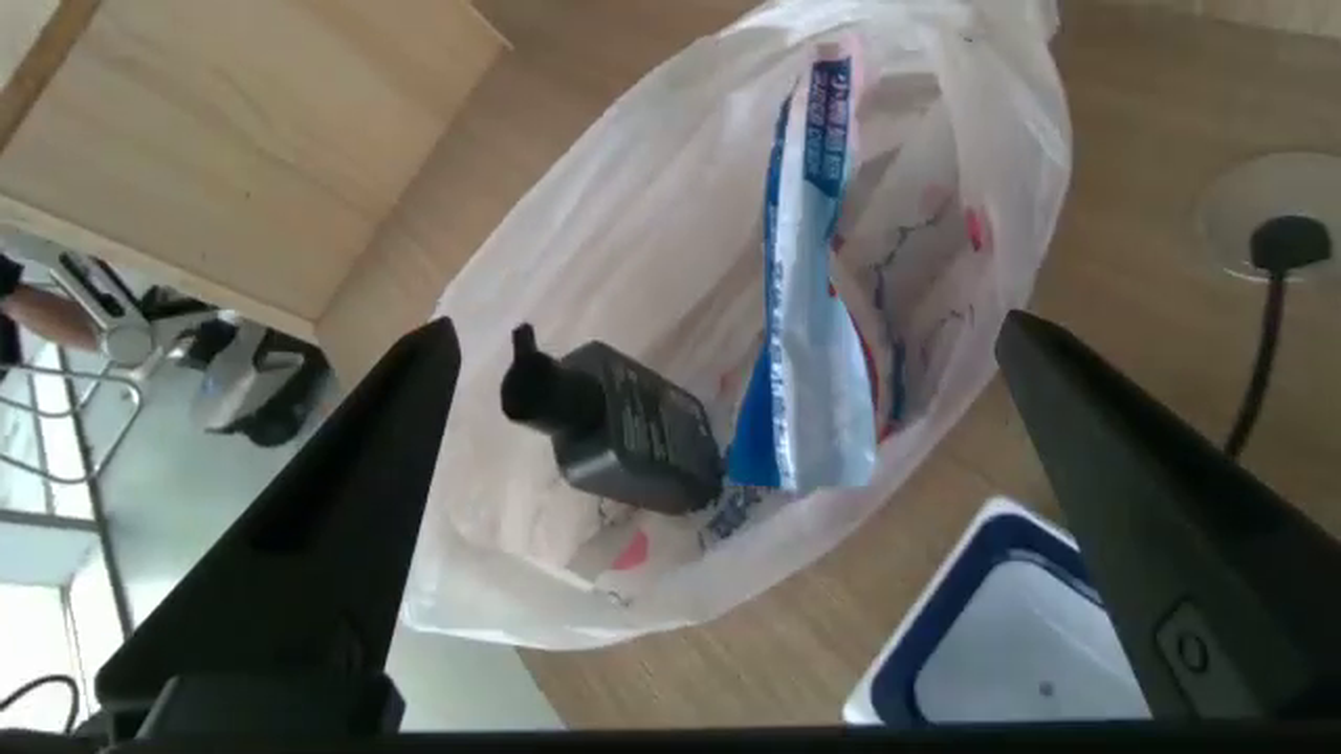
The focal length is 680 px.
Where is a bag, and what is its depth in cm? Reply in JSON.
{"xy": [617, 262], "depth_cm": 35.5}
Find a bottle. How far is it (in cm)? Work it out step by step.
Location: (621, 419)
Edge pixels: (593, 494), (631, 359)
Size in the image = √((631 − 593)² + (494 − 359)²) = 140 px
Actual size ≈ 6.6 cm
Depth = focal length × actual size / size in the image = 680 × 6.6 / 140 = 32.1 cm
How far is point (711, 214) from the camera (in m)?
0.369
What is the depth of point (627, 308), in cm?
38.3
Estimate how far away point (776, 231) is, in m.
0.216
